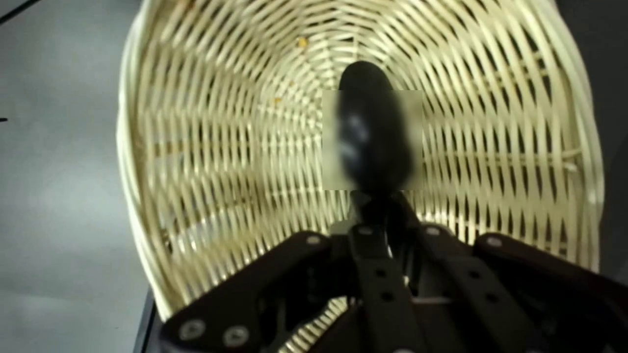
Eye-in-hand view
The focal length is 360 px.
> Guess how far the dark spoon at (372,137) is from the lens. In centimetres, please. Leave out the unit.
14
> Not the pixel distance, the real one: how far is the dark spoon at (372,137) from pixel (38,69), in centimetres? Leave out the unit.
120
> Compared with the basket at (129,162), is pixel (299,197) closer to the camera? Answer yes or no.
no
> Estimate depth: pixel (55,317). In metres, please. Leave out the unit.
1.23
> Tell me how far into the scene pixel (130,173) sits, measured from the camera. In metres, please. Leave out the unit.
0.14
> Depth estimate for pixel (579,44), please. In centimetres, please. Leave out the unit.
16
